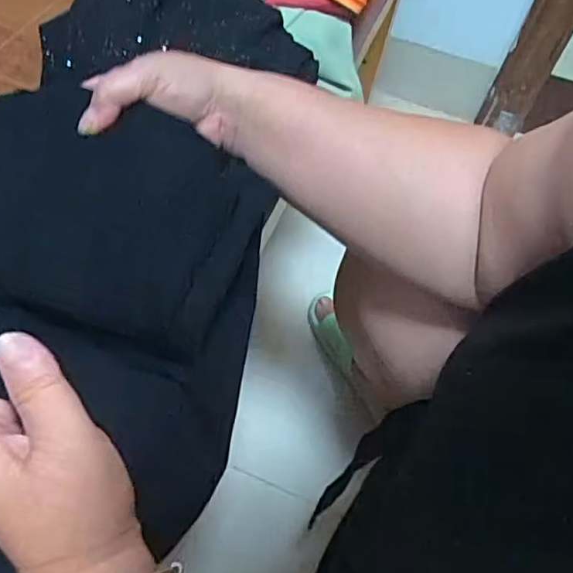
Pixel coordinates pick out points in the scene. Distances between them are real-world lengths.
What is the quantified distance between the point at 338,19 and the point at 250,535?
61.1cm

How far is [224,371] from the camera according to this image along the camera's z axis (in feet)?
1.390

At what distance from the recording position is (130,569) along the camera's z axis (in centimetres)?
25.7

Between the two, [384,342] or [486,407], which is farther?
[384,342]

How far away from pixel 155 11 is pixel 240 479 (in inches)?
22.34

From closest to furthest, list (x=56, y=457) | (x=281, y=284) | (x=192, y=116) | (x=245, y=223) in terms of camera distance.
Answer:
(x=56, y=457), (x=192, y=116), (x=245, y=223), (x=281, y=284)

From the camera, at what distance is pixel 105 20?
0.459 meters

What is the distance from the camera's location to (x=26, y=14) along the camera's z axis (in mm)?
607

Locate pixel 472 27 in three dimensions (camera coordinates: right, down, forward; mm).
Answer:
(405, -568, 1289)

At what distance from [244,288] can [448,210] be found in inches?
5.69

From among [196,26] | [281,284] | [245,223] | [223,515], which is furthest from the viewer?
[281,284]

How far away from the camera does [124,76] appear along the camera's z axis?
0.355 meters

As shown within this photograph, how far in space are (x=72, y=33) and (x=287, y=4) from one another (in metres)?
0.207

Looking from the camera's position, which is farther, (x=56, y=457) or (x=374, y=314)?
(x=374, y=314)

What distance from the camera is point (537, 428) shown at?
279 millimetres

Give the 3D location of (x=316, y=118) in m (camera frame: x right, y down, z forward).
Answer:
(0.019, -0.110, 0.386)

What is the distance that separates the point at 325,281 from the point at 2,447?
2.200ft

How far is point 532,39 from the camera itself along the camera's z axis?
3.568 feet

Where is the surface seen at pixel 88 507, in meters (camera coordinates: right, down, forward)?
(-0.080, 0.088, 0.250)

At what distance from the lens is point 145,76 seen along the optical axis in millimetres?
355

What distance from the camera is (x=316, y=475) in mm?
794

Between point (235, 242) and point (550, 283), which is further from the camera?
point (235, 242)

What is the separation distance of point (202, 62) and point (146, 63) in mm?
37
